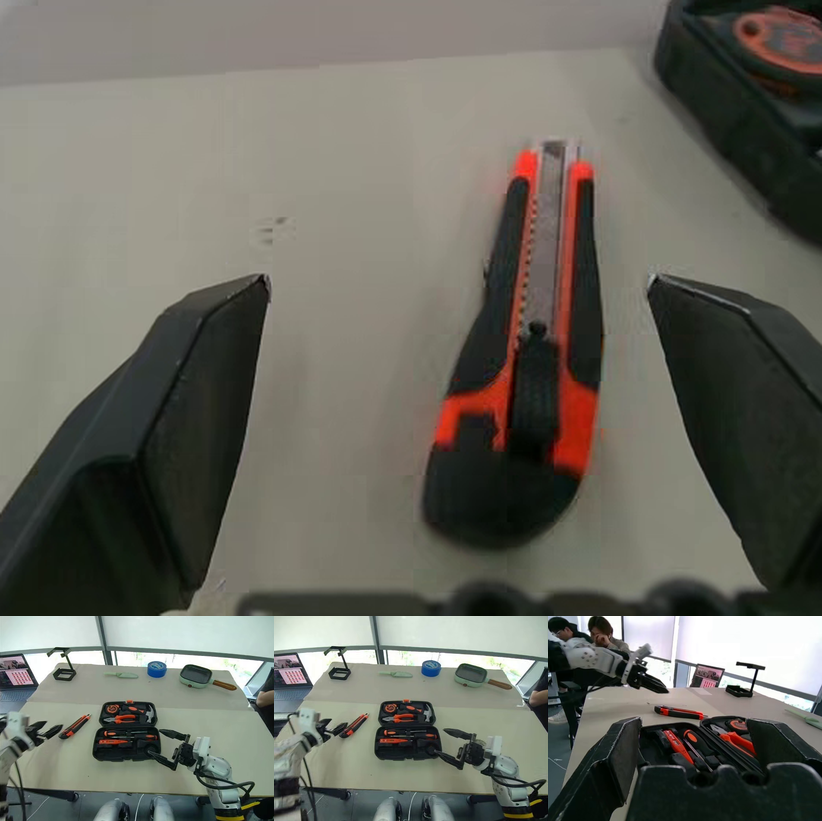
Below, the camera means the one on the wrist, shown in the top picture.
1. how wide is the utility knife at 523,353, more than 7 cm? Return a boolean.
false
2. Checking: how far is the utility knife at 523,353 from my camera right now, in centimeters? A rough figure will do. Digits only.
15
